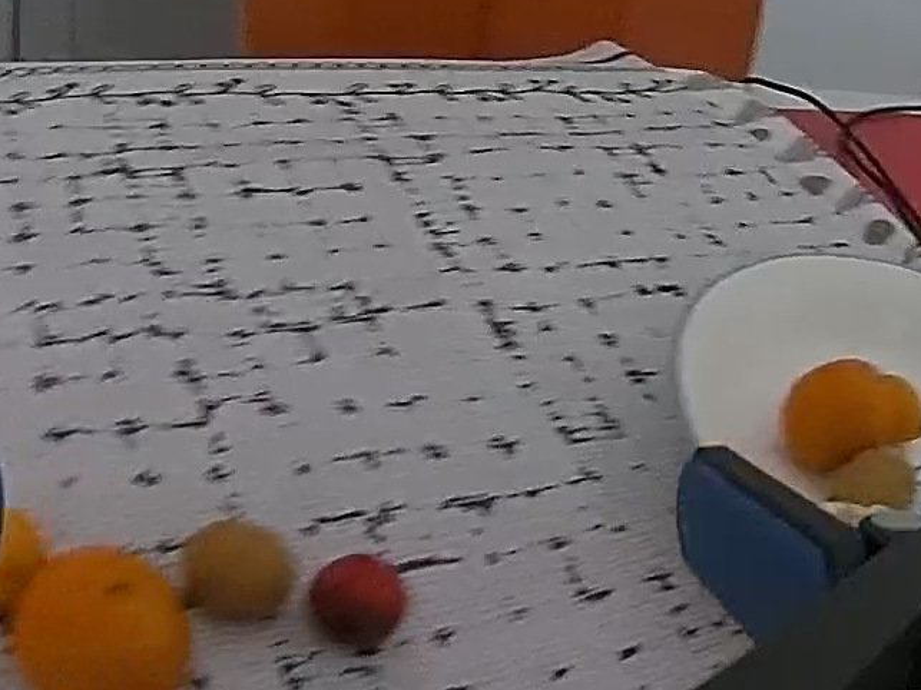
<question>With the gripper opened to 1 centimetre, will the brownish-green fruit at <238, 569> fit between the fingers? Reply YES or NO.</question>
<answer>NO.</answer>
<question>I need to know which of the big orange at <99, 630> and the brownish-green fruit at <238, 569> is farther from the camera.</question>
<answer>The brownish-green fruit.</answer>
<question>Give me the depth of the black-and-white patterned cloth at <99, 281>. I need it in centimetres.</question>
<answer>Roughly 35.6 centimetres.</answer>
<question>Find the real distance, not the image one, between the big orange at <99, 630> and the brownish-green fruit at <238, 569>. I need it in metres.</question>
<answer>Roughly 0.046 metres.</answer>
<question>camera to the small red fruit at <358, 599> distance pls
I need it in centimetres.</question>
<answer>Roughly 24.5 centimetres.</answer>
